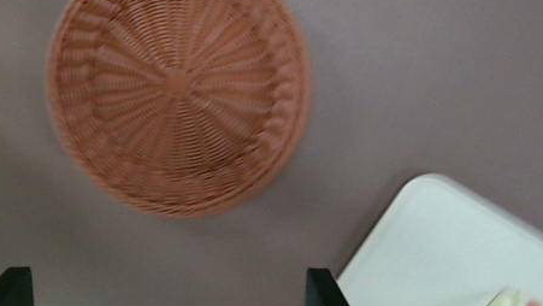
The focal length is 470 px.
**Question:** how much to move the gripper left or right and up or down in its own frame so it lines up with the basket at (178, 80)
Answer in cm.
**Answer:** left by 2, up by 4

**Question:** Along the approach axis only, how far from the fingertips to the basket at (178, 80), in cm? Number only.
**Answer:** 40

